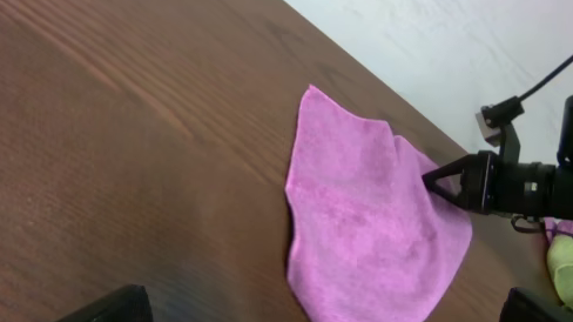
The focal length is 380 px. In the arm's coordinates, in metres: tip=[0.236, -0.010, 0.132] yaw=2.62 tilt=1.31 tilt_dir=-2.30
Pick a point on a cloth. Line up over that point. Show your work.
Cloth: pixel (381, 234)
Spot straight below the gripper: below the picture
Error right in the picture ≈ 0.179 m
Error up in the picture ≈ 0.178 m
Picture right, in the arm's axes = (cos(yaw), sin(yaw)) = (cos(2.62), sin(2.62)) = (-0.867, 0.498)
Picture up, in the arm's axes = (-sin(yaw), cos(yaw)) = (-0.498, -0.867)
Move = error right × picture right + error up × picture up = 0.179 × (-0.867, 0.498) + 0.178 × (-0.498, -0.867) = (-0.244, -0.065) m
Target = tip + move = (0.236, -0.010) + (-0.244, -0.065) = (-0.008, -0.075) m
Distance to move = √((-0.244)² + (-0.065)²) = 0.253 m
Lined up before moving (within 0.02 m)? 0.253 ≥ 0.02, so no
